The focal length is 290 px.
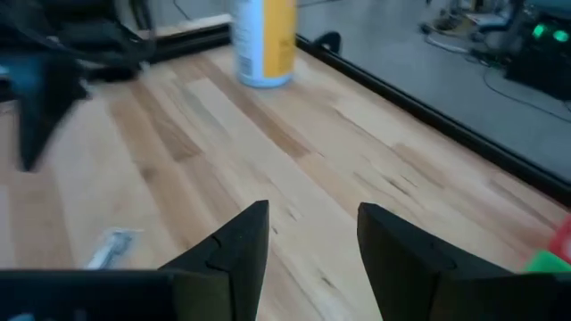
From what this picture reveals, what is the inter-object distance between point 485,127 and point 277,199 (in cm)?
211.6

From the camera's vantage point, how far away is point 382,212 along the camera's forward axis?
9.3 centimetres

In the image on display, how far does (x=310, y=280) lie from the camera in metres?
0.279

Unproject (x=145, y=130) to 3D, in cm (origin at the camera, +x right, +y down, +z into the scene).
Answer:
(-20.6, -4.7, 42.9)

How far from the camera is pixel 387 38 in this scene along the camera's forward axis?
297.0cm

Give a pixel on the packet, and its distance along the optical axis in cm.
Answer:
[111, 249], 29.3 cm

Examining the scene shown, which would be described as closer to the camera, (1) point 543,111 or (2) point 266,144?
(2) point 266,144

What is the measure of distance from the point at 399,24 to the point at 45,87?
3.704 metres

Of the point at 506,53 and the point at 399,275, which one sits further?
the point at 506,53

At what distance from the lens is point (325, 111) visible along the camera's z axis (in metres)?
0.479

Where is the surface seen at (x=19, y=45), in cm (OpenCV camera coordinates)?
(-18.7, -8.3, 20.3)

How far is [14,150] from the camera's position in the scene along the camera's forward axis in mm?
391

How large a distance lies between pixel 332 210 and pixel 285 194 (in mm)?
58

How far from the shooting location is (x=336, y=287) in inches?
10.82

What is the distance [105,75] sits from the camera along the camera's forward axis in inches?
20.91

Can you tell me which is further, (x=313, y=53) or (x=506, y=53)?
(x=506, y=53)

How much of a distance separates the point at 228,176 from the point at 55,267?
194mm

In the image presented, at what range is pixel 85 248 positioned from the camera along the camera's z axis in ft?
0.965
